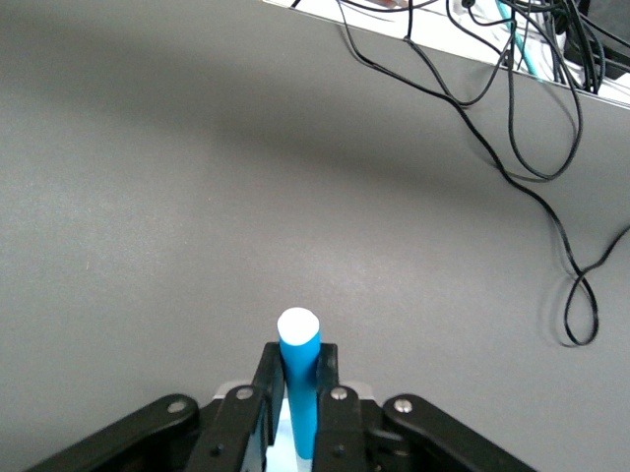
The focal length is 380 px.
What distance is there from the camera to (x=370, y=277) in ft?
1.187

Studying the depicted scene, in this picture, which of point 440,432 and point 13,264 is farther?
point 13,264

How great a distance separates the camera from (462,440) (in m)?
0.094

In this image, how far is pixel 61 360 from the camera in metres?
0.304

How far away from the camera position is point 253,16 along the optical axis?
1.415 ft

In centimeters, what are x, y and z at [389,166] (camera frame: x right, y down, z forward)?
(7.5, -7.4, 39.9)

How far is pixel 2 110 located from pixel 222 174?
214 millimetres

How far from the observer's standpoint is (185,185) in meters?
0.362

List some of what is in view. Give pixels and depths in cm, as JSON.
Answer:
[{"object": "bright blue marker", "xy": [298, 366], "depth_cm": 14.2}]

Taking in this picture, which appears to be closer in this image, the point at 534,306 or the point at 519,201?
the point at 534,306

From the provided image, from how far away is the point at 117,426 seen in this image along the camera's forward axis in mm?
102

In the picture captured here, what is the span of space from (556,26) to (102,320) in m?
0.694

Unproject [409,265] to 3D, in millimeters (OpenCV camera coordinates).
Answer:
(89, 27, 371)

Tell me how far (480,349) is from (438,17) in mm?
426

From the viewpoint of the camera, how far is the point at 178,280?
0.336 meters

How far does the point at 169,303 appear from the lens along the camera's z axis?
0.329 meters

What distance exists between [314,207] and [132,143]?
0.187m

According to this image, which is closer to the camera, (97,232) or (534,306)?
(97,232)
